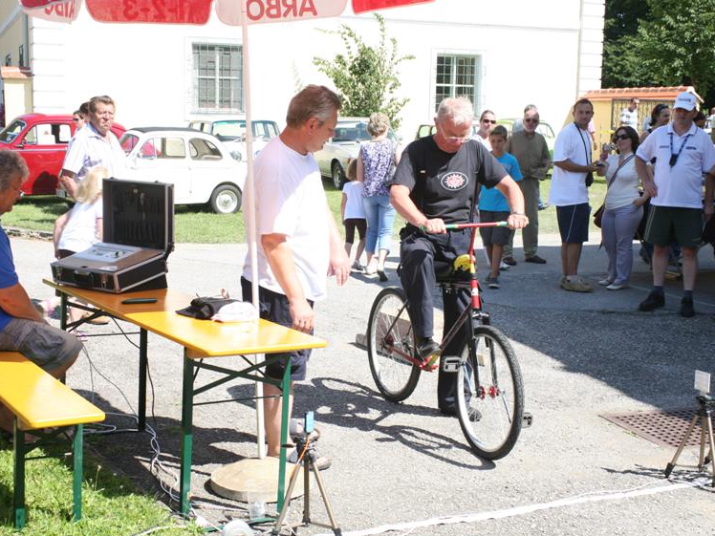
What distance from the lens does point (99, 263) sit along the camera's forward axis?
5.93 meters

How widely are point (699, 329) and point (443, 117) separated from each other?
173 inches

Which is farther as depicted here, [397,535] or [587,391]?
[587,391]

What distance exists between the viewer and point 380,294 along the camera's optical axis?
7147mm

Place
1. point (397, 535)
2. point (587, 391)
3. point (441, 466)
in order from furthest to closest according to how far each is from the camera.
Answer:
point (587, 391) → point (441, 466) → point (397, 535)

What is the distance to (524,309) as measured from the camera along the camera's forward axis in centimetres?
1024

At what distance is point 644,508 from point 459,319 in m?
1.55

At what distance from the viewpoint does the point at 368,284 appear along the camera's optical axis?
1145 cm

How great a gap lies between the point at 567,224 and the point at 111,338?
5192mm

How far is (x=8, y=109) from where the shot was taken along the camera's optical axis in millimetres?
24306

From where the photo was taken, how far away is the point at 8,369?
5090 mm

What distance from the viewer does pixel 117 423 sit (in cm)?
623

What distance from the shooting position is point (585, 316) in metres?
9.93

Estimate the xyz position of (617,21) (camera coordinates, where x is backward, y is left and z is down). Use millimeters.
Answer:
(-54852, -13917, -13175)

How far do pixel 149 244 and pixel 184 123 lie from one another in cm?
1941

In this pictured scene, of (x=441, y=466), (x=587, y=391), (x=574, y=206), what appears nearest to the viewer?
(x=441, y=466)

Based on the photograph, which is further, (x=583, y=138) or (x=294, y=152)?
(x=583, y=138)

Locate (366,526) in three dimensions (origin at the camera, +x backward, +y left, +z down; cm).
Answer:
(-478, -4, 121)

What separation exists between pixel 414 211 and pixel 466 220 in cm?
52

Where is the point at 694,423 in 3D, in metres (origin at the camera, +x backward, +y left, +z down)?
(-5.34, -1.76, 0.81)

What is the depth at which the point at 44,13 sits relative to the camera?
6572 millimetres

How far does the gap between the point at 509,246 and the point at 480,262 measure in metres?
0.45

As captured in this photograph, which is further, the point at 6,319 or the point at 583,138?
the point at 583,138
